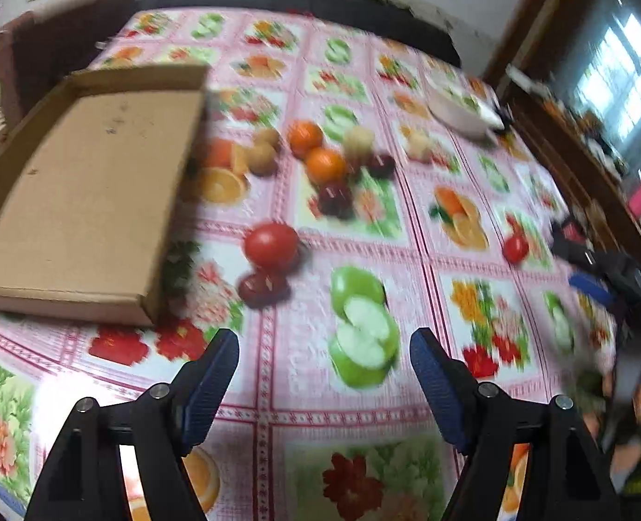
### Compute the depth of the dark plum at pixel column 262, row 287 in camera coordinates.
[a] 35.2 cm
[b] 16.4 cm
b

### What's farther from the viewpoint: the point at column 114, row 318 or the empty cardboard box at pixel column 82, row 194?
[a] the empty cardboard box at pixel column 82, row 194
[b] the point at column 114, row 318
a

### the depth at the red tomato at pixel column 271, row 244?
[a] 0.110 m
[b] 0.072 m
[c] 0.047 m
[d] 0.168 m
d

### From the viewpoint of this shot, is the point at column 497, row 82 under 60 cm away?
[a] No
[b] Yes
a

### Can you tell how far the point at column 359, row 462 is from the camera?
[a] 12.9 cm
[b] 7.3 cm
a

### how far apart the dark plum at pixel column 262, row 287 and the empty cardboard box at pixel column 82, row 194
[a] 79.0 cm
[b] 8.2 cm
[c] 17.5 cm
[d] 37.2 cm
c

